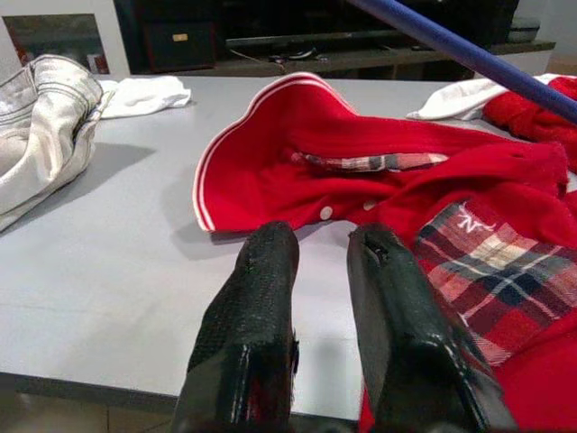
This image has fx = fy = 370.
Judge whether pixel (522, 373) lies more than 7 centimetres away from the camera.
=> Yes
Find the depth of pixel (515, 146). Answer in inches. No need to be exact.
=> Approx. 9 inches
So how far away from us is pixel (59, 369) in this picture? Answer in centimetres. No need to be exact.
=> Approx. 19 centimetres
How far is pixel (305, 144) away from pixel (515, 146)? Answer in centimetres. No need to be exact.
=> Approx. 15 centimetres
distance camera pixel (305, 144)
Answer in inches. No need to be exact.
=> Approx. 12 inches
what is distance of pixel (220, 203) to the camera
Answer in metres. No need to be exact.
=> Approx. 0.28 metres
